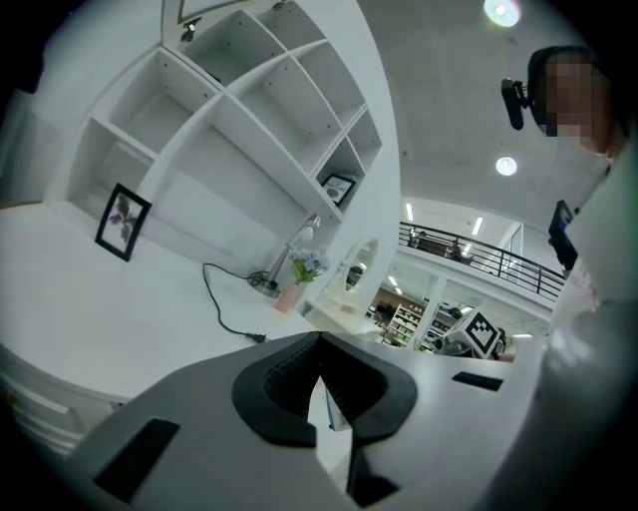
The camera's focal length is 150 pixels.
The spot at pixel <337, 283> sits 4 feet from the camera.
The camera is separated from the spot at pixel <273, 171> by 2 feet.
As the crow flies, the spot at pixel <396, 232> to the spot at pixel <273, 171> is 7 feet.
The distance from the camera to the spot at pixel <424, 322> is 9 feet.
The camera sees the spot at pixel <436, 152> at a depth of 10 feet.
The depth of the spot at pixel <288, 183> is 2 feet.
